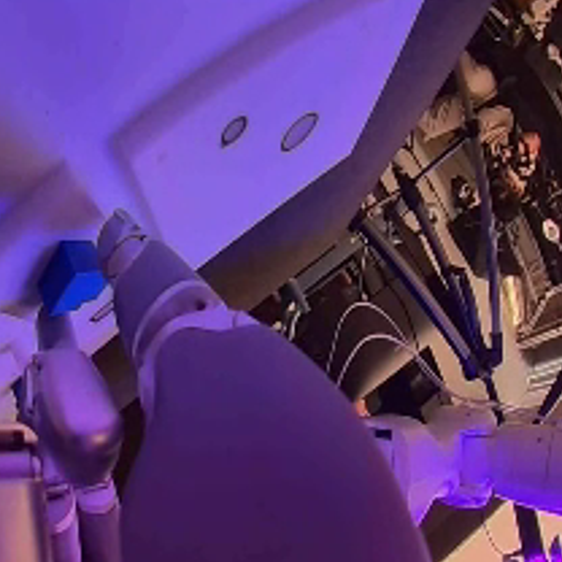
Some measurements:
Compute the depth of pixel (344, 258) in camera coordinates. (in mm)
1454
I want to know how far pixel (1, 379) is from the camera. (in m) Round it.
0.16
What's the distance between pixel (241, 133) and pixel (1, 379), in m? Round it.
0.17
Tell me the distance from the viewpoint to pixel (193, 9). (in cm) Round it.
9
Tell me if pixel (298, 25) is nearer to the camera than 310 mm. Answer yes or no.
yes
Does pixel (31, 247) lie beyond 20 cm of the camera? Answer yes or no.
no
